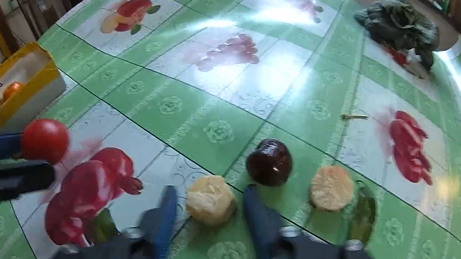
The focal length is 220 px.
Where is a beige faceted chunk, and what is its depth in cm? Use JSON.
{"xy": [211, 202], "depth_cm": 11.0}
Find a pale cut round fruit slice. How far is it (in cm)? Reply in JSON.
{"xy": [331, 183], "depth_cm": 11.3}
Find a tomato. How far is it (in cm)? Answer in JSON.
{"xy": [44, 139], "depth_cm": 9.2}
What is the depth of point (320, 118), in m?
0.159
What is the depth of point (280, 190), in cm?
12.8
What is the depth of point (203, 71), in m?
0.203
